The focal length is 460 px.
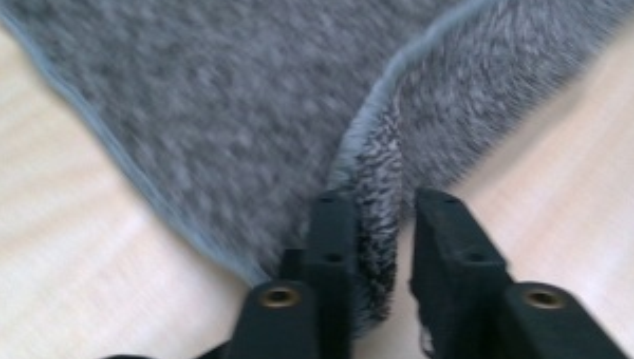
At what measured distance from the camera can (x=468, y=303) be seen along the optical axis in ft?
0.244

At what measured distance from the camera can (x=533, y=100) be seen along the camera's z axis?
0.174 m

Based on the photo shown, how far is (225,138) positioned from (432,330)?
0.357 feet

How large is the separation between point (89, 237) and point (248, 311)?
0.327 feet

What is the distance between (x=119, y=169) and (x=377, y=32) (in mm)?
114

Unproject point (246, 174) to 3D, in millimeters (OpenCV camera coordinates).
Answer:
(-24, -2, 160)

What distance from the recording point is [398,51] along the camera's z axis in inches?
7.34

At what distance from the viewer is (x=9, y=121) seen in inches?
6.79

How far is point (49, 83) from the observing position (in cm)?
18.3

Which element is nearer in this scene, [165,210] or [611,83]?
[165,210]

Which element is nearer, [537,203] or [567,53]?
[537,203]

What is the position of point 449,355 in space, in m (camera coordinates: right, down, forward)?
(0.023, 0.031, 0.077)

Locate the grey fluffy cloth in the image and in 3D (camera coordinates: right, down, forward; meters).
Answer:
(214, 68), at (-0.040, -0.043, 0.186)

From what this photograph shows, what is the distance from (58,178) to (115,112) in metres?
0.031

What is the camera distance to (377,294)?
10.7cm

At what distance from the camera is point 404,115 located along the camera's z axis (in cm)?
15.9

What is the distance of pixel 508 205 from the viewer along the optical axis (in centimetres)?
15.2

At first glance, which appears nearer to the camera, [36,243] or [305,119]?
[36,243]
